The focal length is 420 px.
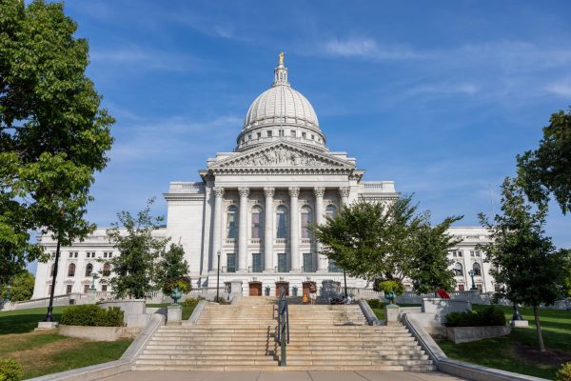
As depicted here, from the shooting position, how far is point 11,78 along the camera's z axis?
59.8ft

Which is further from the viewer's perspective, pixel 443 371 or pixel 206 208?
pixel 206 208

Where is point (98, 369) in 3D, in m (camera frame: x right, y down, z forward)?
(-6.57, 6.27, 14.72)

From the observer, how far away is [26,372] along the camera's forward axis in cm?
1476

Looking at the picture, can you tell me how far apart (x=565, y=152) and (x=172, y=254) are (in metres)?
37.4

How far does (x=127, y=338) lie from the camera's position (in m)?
21.3

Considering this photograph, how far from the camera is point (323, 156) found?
198 feet

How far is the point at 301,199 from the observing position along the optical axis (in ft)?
201

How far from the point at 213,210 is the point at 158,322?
3992cm

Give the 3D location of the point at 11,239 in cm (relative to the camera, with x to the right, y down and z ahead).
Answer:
(-1084, 194, 1659)

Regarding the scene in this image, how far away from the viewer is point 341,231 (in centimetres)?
3666

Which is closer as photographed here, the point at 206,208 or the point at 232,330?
the point at 232,330

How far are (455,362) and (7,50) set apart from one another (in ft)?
72.6

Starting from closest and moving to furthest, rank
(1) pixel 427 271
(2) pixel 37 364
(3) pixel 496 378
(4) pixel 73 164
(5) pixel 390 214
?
(3) pixel 496 378 → (2) pixel 37 364 → (4) pixel 73 164 → (1) pixel 427 271 → (5) pixel 390 214

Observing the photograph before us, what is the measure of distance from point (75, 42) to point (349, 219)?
24.1 m

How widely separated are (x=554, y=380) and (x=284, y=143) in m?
50.0

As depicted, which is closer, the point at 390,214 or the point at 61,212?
the point at 61,212

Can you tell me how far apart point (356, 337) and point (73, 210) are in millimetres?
15011

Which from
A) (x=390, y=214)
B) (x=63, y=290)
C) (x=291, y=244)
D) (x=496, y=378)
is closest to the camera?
(x=496, y=378)

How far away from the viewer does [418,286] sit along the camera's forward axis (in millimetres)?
29891

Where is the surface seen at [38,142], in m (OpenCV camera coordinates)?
(-12.28, -2.39, 20.83)

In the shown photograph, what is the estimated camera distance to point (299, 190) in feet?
195

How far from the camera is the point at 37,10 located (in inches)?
798
